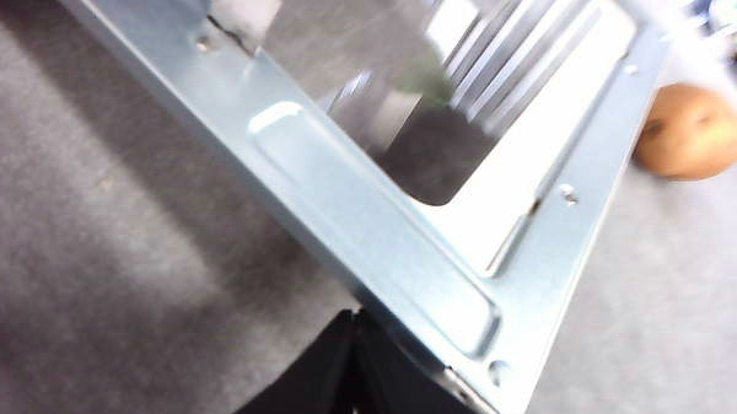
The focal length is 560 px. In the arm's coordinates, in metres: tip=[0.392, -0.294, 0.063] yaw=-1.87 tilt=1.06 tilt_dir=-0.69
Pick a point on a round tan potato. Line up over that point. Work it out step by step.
Round tan potato: at (689, 135)
Spot straight below the gripper: (357, 349)
Gap right in the picture ≈ 0.255 m
Gap up in the picture ≈ 0.188 m
Picture right, in the arm's axes = (cos(yaw), sin(yaw)) = (cos(-1.87), sin(-1.87)) = (-0.295, -0.956)
Picture up, in the arm's axes = (-sin(yaw), cos(yaw)) = (0.956, -0.295)
Move = gap right · picture right + gap up · picture up = 0.255 · (-0.295, -0.956) + 0.188 · (0.956, -0.295) = (0.105, -0.299) m
Target = tip + move = (0.392, -0.294) + (0.105, -0.299) = (0.497, -0.593) m
Distance to move = √(0.105² + (-0.299)²) = 0.317 m
Lined up before the move (within 0.02 m)? 0.317 ≥ 0.02, so no
